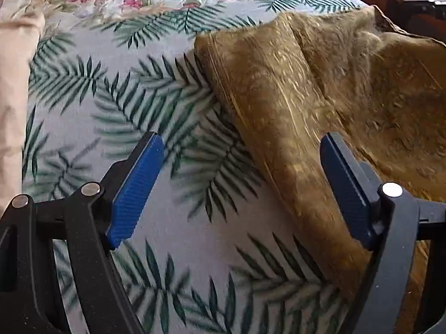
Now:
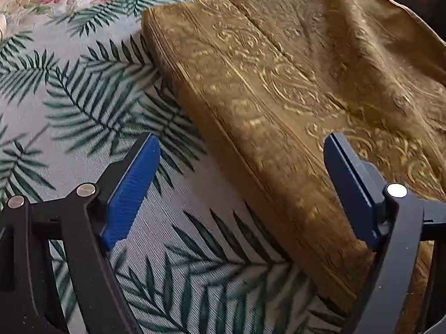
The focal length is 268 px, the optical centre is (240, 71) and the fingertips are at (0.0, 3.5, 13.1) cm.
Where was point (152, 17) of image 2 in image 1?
[212, 41]
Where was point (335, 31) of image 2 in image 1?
[379, 74]
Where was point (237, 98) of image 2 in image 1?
[284, 136]
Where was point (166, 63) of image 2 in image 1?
[221, 91]
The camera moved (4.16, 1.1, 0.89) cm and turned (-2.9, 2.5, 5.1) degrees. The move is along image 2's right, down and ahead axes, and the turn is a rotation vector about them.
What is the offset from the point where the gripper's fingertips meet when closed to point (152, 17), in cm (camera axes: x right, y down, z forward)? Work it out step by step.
In image 1: (212, 41)
Lens distortion: too large to triangulate
Depth by eye ~ 24.4 cm
Right of the camera ~ -8.4 cm
Down from the camera ~ -5.2 cm
Offset = (right, down, depth) - fingertips = (-8.4, -5.2, 24.4) - (0.0, 3.5, 13.1) = (-8.4, -8.7, 11.3) cm
Between the fingers? no
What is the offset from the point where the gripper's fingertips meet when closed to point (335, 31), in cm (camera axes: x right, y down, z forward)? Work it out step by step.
In image 1: (379, 74)
Lens distortion: too large to triangulate
Depth by eye ~ 25.1 cm
Right of the camera ~ 9.3 cm
Down from the camera ~ -3.9 cm
Offset = (right, down, depth) - fingertips = (9.3, -3.9, 25.1) - (0.0, 3.5, 13.1) = (9.3, -7.4, 12.0) cm
Between the fingers? no
